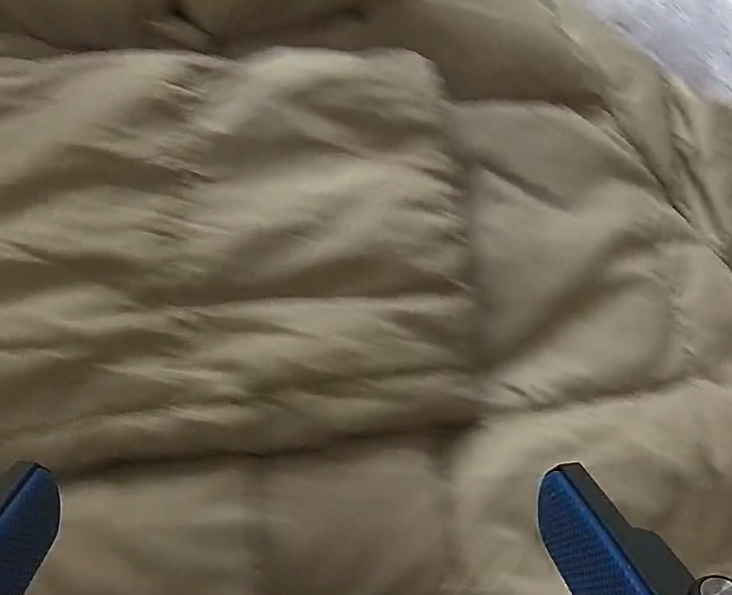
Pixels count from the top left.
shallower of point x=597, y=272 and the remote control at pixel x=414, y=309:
No remote control visible
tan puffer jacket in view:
Yes
